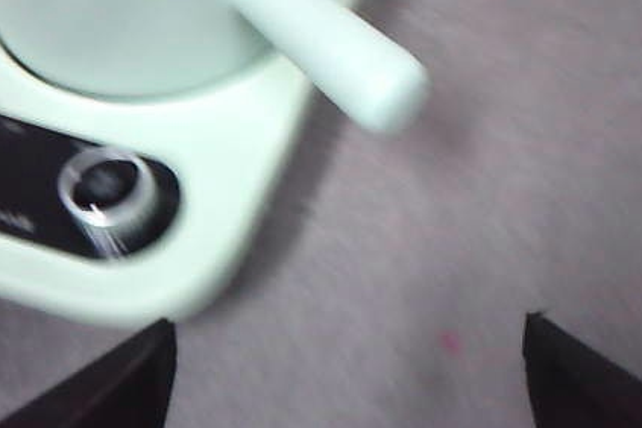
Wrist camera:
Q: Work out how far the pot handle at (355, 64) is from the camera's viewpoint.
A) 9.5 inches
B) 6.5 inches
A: A)
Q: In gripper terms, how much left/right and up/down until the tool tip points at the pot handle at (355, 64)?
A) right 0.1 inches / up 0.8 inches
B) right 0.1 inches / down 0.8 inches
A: A)
